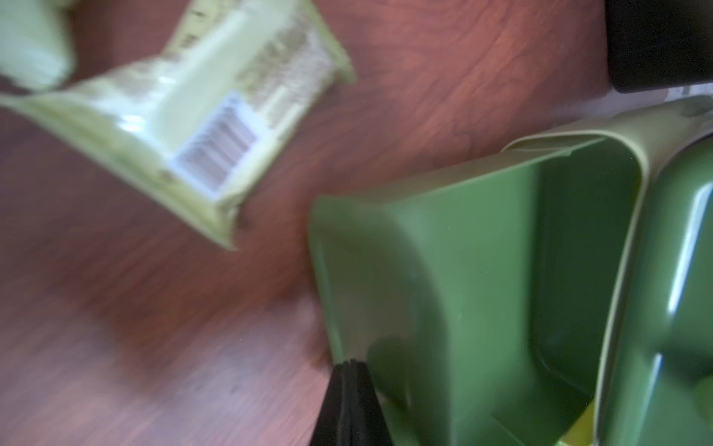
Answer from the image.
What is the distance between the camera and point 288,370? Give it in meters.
I'd say 0.118m.
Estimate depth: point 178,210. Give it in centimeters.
Close to 7.3cm.
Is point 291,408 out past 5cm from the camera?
Yes.
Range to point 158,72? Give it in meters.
It's about 0.061m away.
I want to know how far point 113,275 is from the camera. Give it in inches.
It's about 3.1in away.
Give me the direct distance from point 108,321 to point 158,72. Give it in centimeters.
They're about 7.4cm apart.
